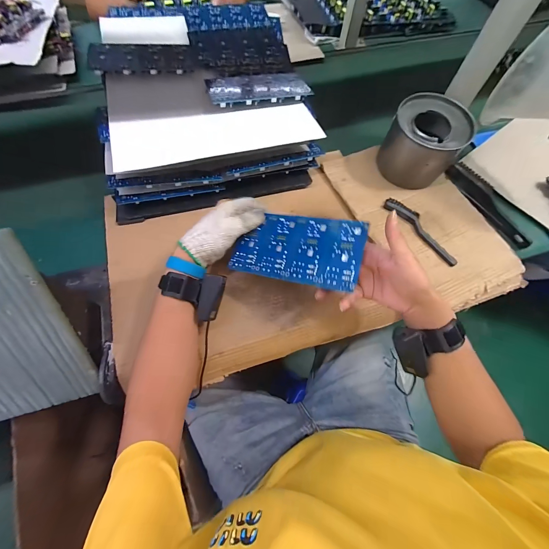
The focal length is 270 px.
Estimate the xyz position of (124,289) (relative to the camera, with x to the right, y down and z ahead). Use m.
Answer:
(-0.258, 0.026, 0.457)

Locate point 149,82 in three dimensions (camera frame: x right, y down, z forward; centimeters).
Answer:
(-24.2, -37.2, 51.5)

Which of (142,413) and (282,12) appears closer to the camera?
(142,413)

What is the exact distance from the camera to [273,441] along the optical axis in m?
0.50

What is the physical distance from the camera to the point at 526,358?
1.30 m

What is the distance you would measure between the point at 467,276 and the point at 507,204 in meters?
0.20

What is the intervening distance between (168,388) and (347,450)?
26.1 centimetres

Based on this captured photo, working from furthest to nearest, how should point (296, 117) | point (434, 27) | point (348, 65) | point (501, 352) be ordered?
point (501, 352), point (434, 27), point (348, 65), point (296, 117)

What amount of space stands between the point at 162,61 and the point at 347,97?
0.44 m

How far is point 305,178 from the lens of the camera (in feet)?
1.80

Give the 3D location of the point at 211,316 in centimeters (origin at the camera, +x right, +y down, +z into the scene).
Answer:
(-9.3, 6.3, 39.6)

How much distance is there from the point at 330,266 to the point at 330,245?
0.103 ft

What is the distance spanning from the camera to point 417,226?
1.684 ft

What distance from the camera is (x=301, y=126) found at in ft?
1.64

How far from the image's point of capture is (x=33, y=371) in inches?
14.21

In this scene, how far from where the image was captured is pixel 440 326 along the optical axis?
337 mm

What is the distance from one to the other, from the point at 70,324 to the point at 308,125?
19.78 inches

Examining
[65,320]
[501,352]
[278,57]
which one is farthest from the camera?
[501,352]

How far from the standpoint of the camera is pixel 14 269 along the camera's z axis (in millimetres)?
299

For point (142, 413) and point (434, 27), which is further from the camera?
point (434, 27)

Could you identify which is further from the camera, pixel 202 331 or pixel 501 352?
pixel 501 352

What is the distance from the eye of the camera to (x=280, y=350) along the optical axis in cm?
44.6

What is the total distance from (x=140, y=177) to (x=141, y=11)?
0.50 m
